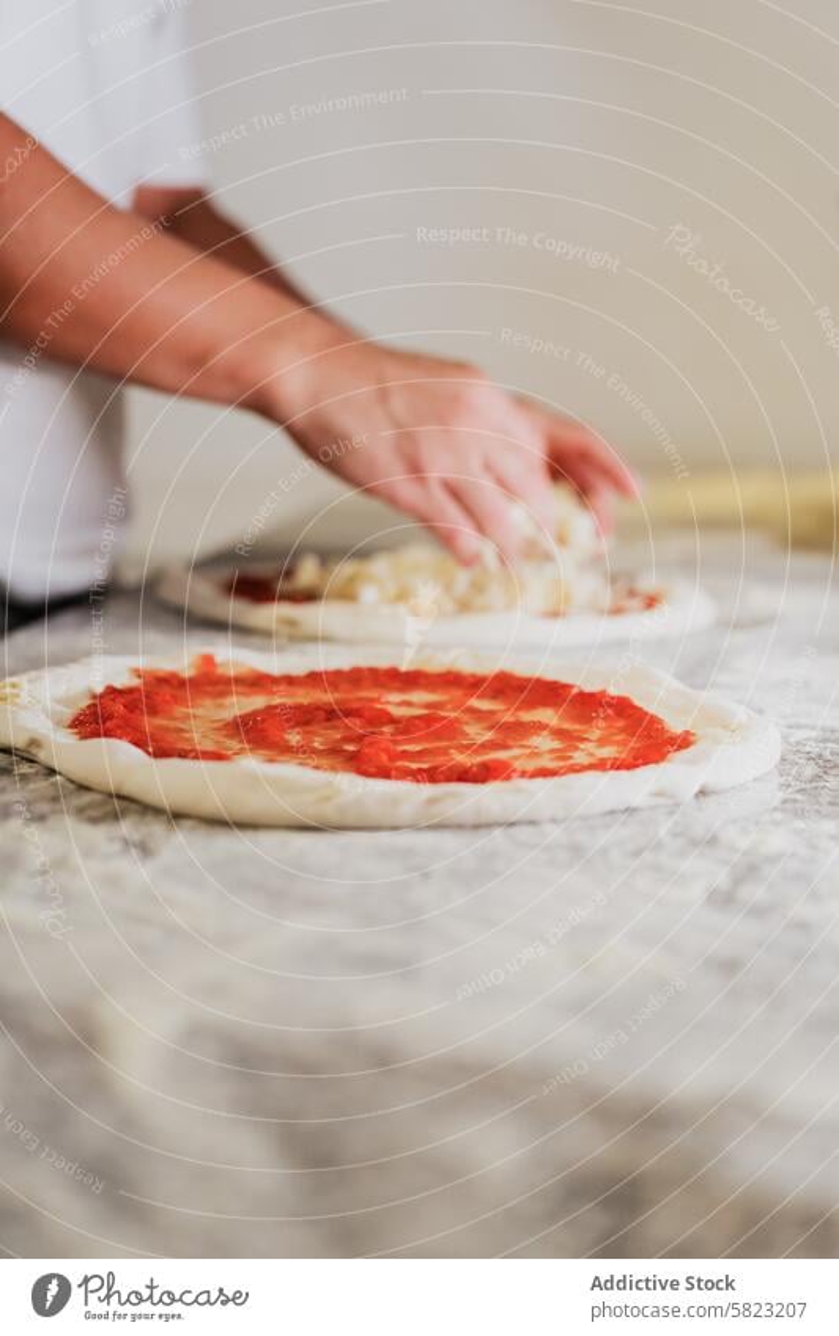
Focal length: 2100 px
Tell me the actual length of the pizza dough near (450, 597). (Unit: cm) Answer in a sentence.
Along its longest axis, the pizza dough near (450, 597) measures 27.8cm.
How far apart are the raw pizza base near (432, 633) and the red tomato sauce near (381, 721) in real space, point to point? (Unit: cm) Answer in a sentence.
The distance from the raw pizza base near (432, 633) to the red tomato sauce near (381, 721) is 15.2cm.
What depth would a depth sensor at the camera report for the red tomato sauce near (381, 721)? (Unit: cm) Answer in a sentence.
Along the camera's viewing axis, the red tomato sauce near (381, 721) is 88.7cm out.
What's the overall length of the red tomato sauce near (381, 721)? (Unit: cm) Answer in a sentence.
The object referred to as the red tomato sauce near (381, 721) is roughly 25.7cm long.
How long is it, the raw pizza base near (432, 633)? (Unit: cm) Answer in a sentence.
Based on the photo, the length of the raw pizza base near (432, 633) is estimated at 27.6cm.
